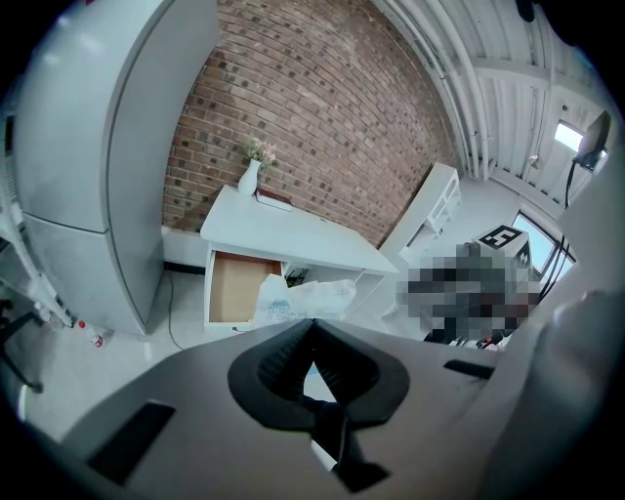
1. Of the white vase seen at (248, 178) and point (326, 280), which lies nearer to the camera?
Looks like the white vase seen at (248, 178).
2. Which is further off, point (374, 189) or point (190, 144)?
Point (374, 189) lies farther out.
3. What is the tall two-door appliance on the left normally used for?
Keeping food cold
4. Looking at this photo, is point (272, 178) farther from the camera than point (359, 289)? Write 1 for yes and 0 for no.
0
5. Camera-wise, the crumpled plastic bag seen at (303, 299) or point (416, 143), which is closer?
The crumpled plastic bag seen at (303, 299).
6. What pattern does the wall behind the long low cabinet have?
Rows of bricks
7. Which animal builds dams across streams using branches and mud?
Beavers build dams across streams using branches and mud.
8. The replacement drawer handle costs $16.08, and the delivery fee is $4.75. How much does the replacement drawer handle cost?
The replacement drawer handle costs $16.08.
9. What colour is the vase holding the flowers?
White
